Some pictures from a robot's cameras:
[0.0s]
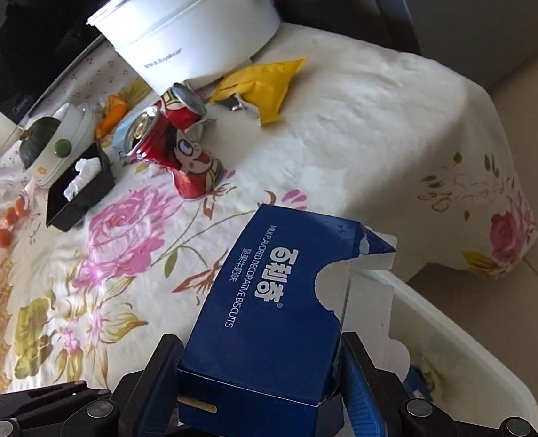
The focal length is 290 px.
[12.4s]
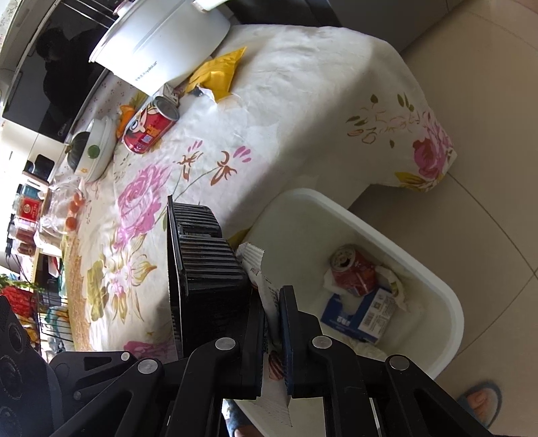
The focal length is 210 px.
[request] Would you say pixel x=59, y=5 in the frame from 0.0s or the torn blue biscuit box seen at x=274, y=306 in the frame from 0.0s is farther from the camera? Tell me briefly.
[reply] Pixel x=59, y=5 in the frame from 0.0s, I'd say.
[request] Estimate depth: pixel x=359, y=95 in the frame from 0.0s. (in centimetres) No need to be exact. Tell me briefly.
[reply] I'd say 28 cm.
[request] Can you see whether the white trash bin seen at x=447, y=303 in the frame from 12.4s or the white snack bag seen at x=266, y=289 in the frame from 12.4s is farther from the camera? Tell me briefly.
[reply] The white trash bin is the farther one.
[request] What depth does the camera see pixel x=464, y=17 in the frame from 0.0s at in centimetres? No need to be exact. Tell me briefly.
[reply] Looks like 41 cm.
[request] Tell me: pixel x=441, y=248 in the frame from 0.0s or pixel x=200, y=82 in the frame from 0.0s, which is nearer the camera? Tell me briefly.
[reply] That would be pixel x=441, y=248 in the frame from 0.0s.
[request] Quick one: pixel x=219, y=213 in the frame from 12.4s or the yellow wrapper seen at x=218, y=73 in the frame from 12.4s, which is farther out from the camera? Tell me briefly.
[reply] That would be the yellow wrapper seen at x=218, y=73 in the frame from 12.4s.
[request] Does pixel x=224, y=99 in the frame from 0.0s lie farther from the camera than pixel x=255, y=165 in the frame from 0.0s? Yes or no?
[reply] yes
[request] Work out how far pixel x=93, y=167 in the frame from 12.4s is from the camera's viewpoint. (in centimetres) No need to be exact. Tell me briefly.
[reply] That's 44 cm.
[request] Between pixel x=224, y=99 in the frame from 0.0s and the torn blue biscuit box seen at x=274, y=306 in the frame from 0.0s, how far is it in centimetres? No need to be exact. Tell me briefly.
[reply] I'd say 30 cm.
